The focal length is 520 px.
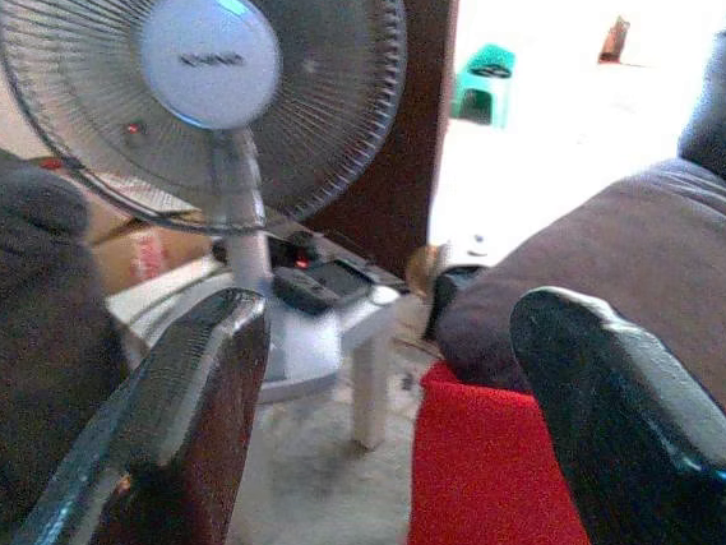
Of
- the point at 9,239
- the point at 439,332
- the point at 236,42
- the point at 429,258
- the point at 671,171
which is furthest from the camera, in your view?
the point at 429,258

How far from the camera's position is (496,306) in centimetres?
44.5

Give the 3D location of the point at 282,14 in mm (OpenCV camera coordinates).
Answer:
(-72, -229, 452)

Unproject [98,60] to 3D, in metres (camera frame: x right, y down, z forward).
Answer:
(-0.227, -0.182, 0.434)

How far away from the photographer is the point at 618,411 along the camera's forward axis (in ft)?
0.220

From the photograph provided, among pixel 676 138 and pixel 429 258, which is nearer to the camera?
pixel 676 138

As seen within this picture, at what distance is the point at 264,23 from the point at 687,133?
691 mm

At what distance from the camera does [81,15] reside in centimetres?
42.0

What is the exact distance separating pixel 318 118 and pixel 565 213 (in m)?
0.328

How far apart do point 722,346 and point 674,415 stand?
47.0cm

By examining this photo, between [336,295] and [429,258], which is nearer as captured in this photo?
[336,295]

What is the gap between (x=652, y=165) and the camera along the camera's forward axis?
78.9cm

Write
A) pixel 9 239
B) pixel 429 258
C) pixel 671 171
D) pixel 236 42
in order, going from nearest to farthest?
pixel 236 42 → pixel 9 239 → pixel 671 171 → pixel 429 258

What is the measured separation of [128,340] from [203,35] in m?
0.536

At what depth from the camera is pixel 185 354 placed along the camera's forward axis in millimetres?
71

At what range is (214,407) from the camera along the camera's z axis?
2.65 inches

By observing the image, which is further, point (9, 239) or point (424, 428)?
point (9, 239)

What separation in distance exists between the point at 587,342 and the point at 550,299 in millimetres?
21

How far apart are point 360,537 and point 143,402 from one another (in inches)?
34.74

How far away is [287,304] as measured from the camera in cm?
71.8

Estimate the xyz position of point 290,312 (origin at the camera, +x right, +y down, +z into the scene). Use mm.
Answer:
(-102, 54, 709)

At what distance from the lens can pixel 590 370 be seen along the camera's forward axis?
7.4 cm

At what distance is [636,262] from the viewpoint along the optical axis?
485 millimetres
